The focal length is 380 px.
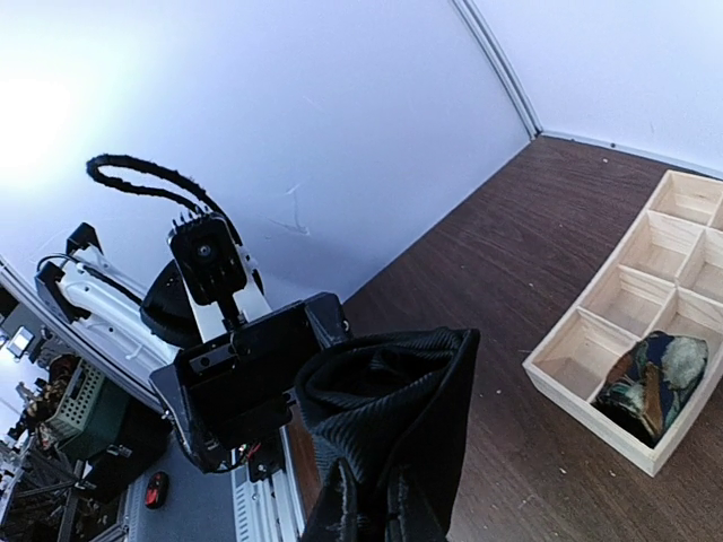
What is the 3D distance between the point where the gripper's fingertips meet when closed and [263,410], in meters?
0.151

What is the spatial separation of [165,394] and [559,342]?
0.342 metres

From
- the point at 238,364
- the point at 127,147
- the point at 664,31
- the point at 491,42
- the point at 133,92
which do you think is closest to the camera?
the point at 238,364

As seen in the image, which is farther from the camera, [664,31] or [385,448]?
[664,31]

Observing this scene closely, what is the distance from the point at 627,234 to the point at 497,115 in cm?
47.2

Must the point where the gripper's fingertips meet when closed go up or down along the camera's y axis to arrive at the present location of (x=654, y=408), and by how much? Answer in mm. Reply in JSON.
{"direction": "down", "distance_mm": 47}

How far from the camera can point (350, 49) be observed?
59.7cm

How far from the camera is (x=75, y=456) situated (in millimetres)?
715

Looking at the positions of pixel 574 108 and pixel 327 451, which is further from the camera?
pixel 574 108

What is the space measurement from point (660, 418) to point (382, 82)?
64.6 centimetres

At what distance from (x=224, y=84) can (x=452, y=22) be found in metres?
0.445

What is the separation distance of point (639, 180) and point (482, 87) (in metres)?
0.379

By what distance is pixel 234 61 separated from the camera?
546mm

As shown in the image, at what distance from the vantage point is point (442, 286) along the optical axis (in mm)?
577

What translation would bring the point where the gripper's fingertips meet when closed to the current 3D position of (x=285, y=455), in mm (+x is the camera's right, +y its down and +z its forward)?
(-123, 224, 424)

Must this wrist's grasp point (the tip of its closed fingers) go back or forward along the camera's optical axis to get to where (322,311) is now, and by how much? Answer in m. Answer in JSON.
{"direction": "forward", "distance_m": 0.134}

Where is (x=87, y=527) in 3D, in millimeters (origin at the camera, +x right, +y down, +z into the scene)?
(-2357, 2188, 2104)

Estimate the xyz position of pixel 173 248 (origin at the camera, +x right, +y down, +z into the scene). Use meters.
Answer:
(-0.107, -0.011, 0.194)

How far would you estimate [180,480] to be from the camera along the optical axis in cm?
61.4

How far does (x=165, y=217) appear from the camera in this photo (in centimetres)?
60.7

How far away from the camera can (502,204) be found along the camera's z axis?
0.622m

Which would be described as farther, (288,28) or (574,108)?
(574,108)

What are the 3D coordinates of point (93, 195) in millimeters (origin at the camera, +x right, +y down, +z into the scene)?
(-484, -128, 550)

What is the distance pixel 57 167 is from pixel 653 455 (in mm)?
874

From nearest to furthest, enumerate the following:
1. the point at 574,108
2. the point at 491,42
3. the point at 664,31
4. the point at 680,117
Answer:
the point at 664,31 → the point at 680,117 → the point at 574,108 → the point at 491,42

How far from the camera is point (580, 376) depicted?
0.337m

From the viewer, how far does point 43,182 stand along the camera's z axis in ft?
1.656
